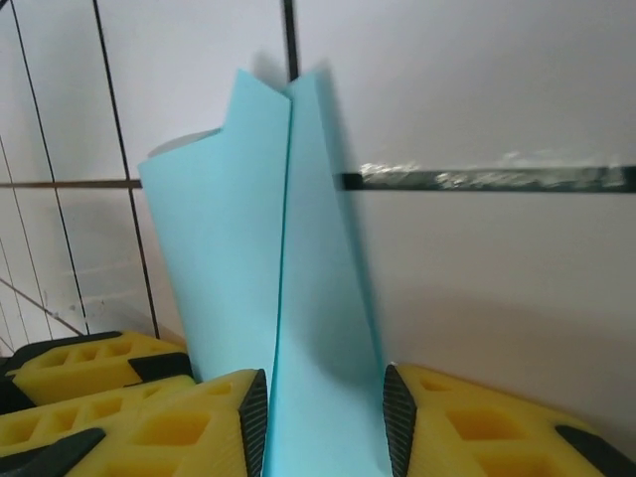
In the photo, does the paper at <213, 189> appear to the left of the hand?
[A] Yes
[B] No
A
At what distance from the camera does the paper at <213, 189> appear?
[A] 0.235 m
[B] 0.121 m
B
